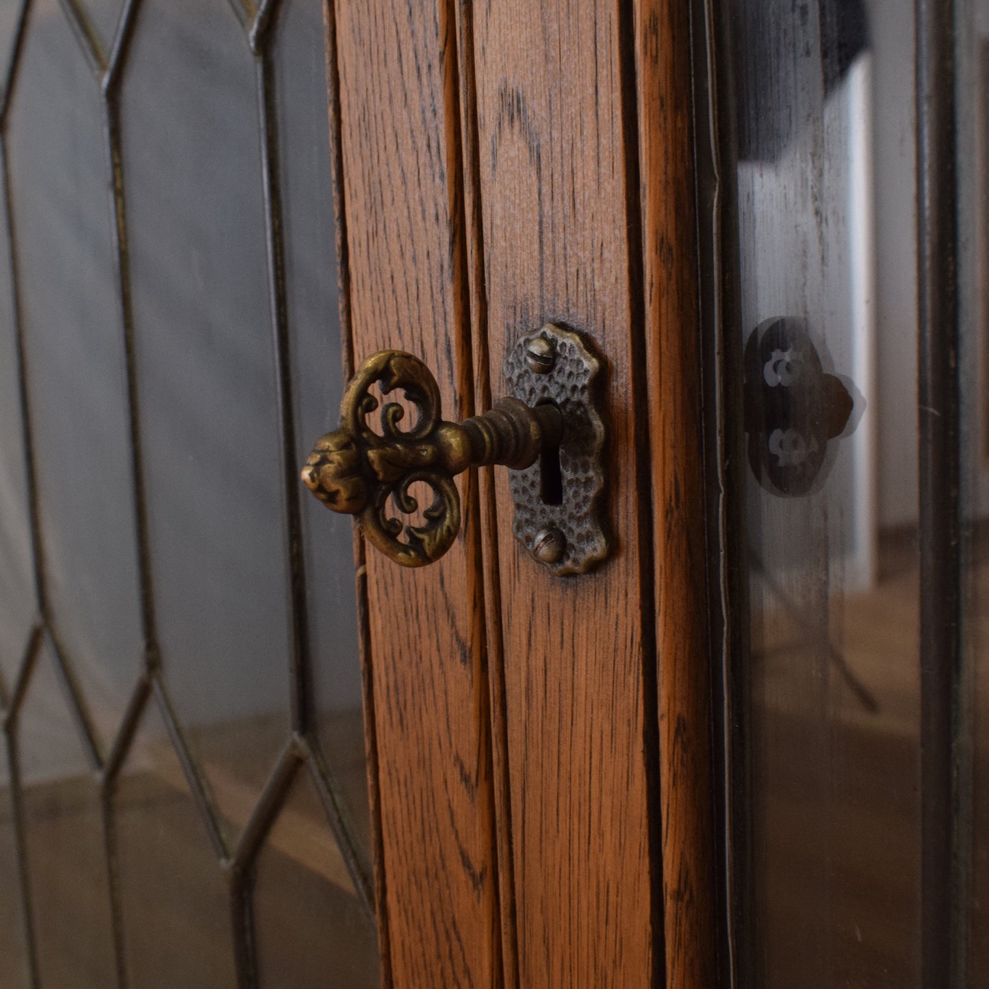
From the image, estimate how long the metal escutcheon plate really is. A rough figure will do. Maybe 5cm.
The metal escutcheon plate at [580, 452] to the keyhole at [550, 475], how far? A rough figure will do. My estimate is 1cm.
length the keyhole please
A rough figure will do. About 2cm, I think.
